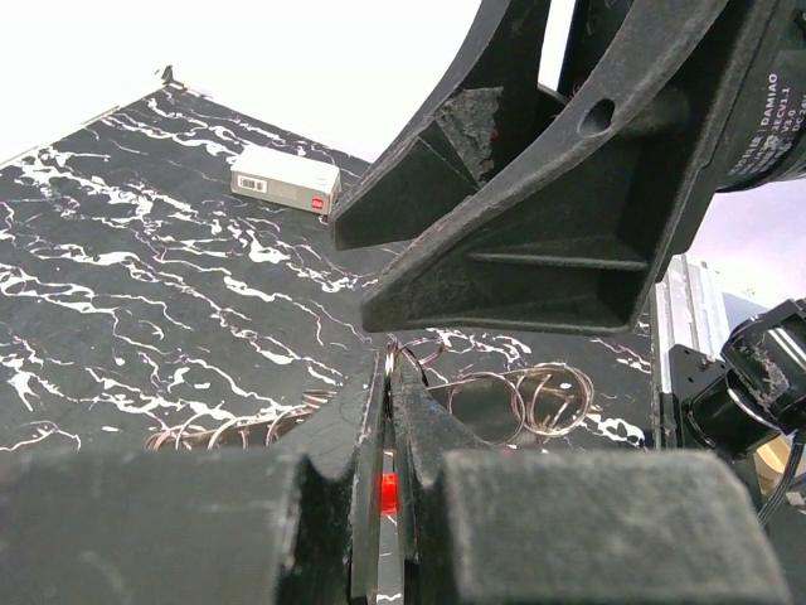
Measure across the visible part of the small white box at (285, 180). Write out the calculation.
True size ~ 5.9 cm
Edges: (280, 203), (292, 155)
Apparent size = sqrt((292 - 280)**2 + (203 - 155)**2) = 49 px
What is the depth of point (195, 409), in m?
0.373
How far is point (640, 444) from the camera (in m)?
0.440
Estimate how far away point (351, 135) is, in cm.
69.8
